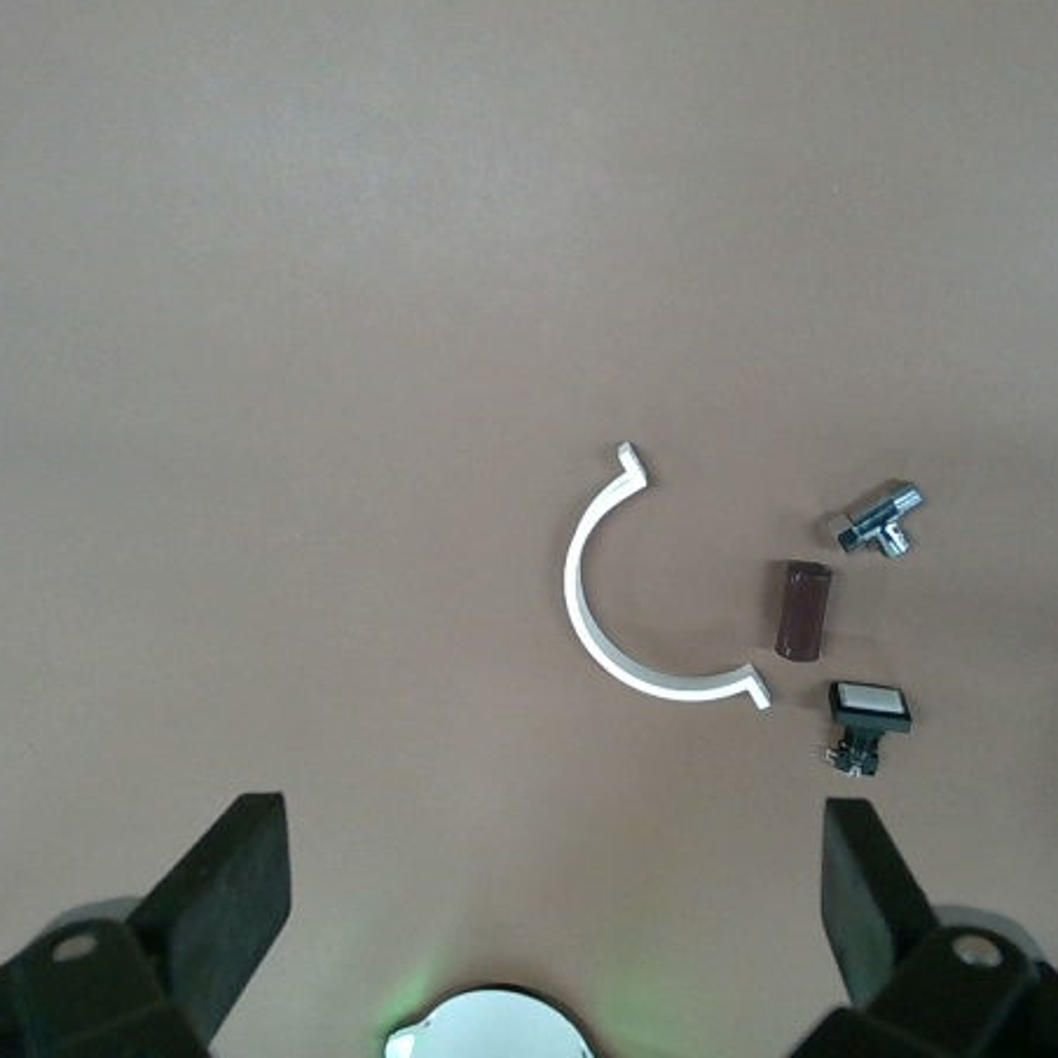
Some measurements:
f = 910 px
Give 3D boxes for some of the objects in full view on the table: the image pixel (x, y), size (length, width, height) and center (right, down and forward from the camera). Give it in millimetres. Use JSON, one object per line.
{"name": "dark brown cylinder", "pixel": [806, 584], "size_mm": [63, 28, 21], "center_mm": [181, 52, 592]}
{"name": "white curved plastic part", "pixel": [740, 679], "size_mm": [195, 94, 20], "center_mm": [76, 49, 612]}

